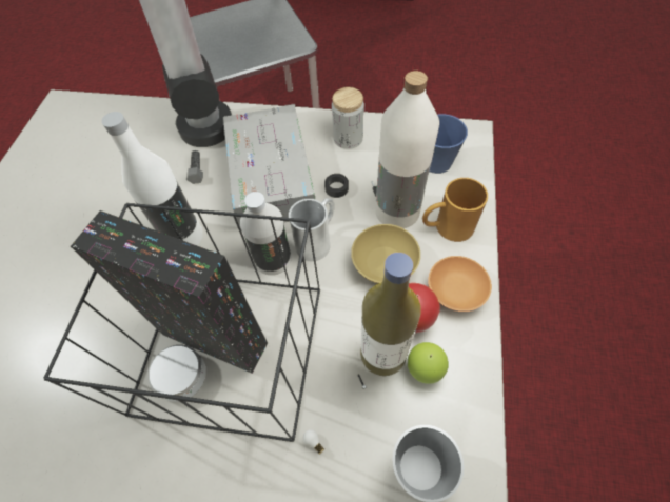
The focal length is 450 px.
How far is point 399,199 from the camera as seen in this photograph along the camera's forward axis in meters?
0.781

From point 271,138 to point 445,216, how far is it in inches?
14.89

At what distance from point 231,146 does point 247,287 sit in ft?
0.958

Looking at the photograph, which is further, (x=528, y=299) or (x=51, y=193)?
(x=528, y=299)

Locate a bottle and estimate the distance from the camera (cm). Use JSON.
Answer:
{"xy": [152, 182], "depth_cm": 69.0}

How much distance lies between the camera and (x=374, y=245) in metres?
0.836

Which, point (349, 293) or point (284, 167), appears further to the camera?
point (284, 167)

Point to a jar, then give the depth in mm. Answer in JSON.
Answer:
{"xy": [348, 118], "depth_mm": 891}

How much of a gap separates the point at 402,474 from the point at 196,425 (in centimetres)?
31.8

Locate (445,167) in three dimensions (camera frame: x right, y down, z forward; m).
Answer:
(0.224, -0.170, 0.911)

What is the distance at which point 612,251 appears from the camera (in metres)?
1.652

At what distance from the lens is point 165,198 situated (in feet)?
2.377

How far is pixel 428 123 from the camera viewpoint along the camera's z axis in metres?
0.655

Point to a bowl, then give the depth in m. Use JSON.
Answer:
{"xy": [459, 283], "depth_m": 0.793}

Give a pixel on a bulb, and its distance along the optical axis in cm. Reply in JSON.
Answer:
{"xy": [313, 441], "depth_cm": 65.3}

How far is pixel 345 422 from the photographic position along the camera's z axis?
684 millimetres

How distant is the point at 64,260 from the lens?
854 mm

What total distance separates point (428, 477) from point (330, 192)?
1.741ft

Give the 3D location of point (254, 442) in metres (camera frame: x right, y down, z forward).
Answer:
(-0.122, 0.290, 0.674)

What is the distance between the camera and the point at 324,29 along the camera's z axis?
7.930 feet
